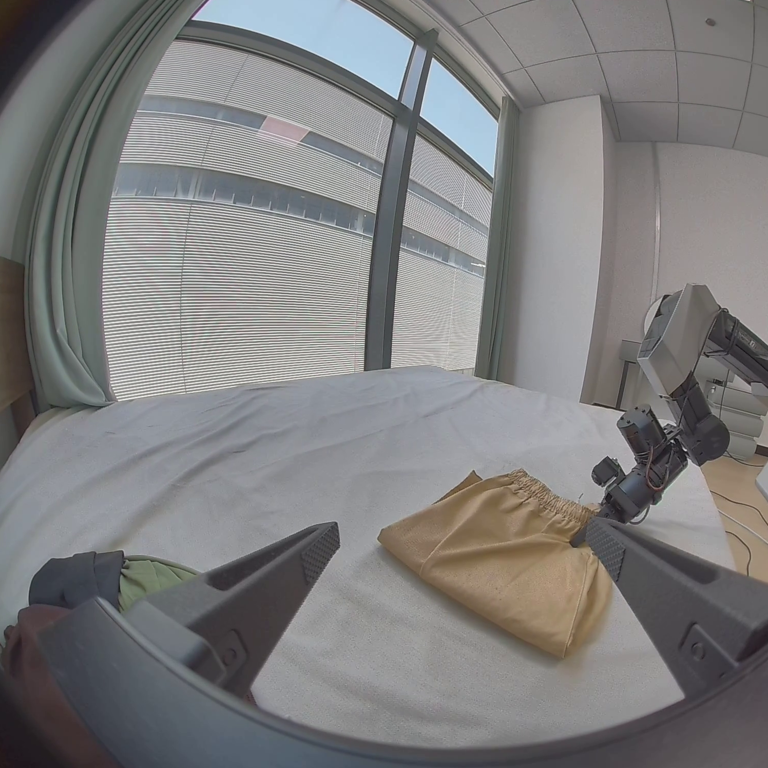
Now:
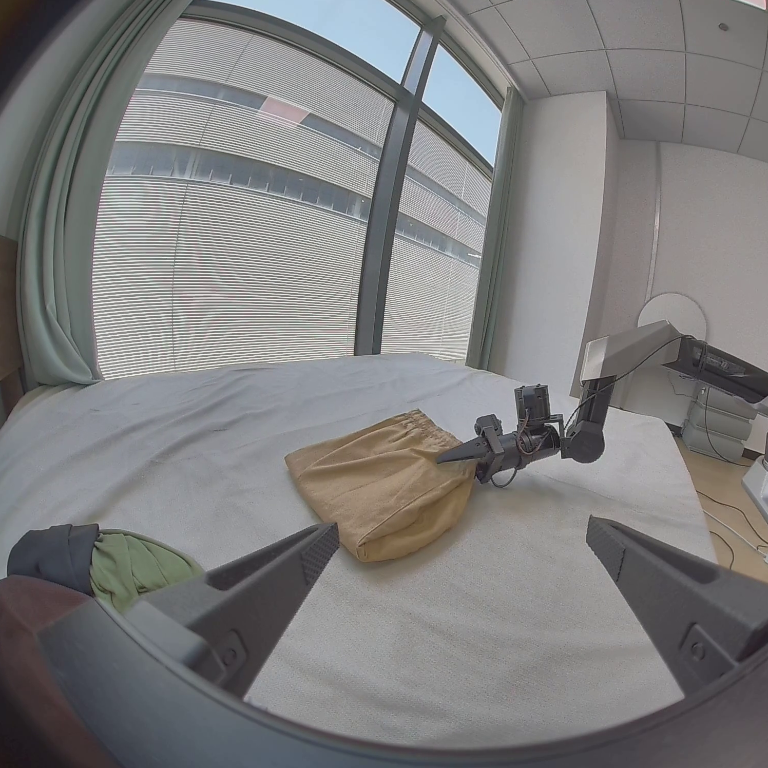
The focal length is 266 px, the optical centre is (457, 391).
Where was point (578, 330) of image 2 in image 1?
[586, 332]
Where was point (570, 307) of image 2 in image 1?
[576, 312]
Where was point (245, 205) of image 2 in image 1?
[249, 223]
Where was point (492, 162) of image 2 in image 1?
[491, 172]
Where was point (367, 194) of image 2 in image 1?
[370, 209]
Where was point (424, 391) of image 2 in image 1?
[437, 405]
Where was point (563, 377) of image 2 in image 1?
[573, 381]
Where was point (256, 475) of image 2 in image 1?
[279, 496]
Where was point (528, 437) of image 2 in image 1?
moved
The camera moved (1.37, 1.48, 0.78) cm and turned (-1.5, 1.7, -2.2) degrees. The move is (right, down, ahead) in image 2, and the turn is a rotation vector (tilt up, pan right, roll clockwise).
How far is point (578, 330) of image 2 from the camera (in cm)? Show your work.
Same point in image 1: (586, 332)
Lens distortion: too large to triangulate
Depth by eye ≈ 188.2 cm
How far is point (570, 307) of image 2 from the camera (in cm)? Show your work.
Same point in image 1: (576, 312)
Lens distortion: too large to triangulate
Depth by eye ≈ 188.3 cm
